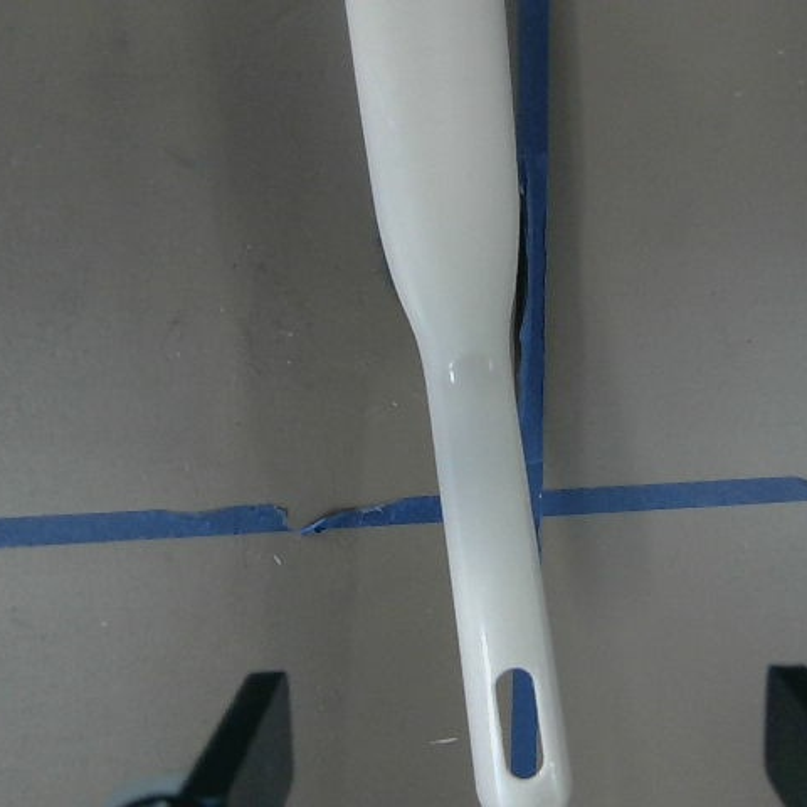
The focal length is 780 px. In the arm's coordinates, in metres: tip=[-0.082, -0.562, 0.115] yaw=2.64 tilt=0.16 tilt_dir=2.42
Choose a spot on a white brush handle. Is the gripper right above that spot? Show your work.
White brush handle: pixel (431, 58)
Where the gripper would land: (488, 613)
Error right in the image ≈ -0.011 m
Error up in the image ≈ 0.138 m
Image right, in the arm's axes = (cos(yaw), sin(yaw)) = (cos(2.64), sin(2.64)) = (-0.877, 0.481)
Image up, in the arm's axes = (-sin(yaw), cos(yaw)) = (-0.481, -0.877)
Move = error right * image right + error up * image up = -0.011 * (-0.877, 0.481) + 0.138 * (-0.481, -0.877) = (-0.057, -0.126) m
Target = tip + move = (-0.082, -0.562) + (-0.057, -0.126) = (-0.139, -0.688) m
Length of the move = sqrt((-0.057)^2 + (-0.126)^2) = 0.138 m
Lined up (within 0.02 m)? 0.138 >= 0.02, so no
